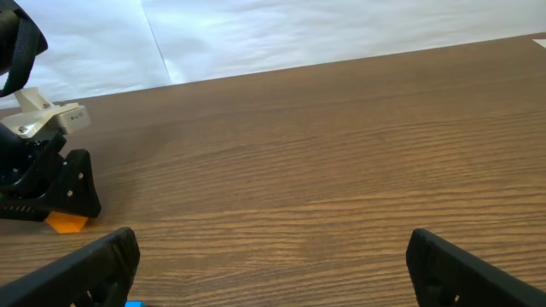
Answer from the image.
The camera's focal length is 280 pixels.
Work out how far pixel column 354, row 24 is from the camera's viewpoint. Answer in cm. About 56.0 cm.
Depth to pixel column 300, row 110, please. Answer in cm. About 47.4 cm.
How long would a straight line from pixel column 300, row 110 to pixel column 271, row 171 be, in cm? About 15.3 cm.
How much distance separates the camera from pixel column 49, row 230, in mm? About 336 mm.
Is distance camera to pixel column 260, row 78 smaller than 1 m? Yes.
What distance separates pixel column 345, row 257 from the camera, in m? About 0.261 m.
